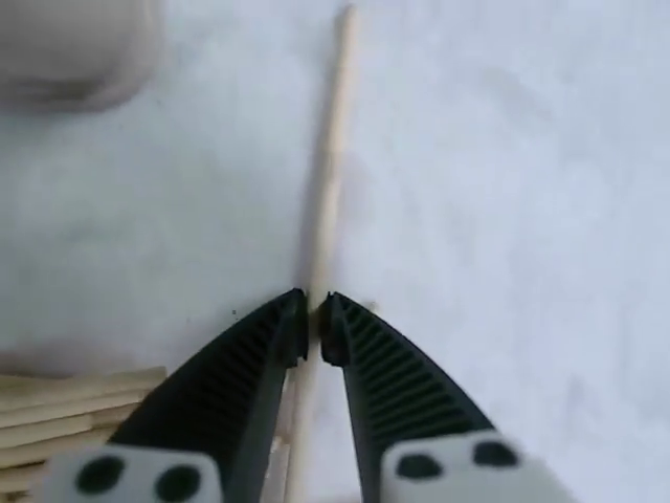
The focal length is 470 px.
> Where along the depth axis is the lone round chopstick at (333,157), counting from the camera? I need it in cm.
Its depth is about 13.4 centimetres.
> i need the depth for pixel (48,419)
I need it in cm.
13.0 centimetres or so.
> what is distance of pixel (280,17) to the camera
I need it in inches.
Depth: 5.0 inches.
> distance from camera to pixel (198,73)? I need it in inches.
Its depth is about 5.0 inches.
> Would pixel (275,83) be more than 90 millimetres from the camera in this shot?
yes
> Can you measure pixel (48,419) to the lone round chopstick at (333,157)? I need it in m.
Around 0.107 metres.
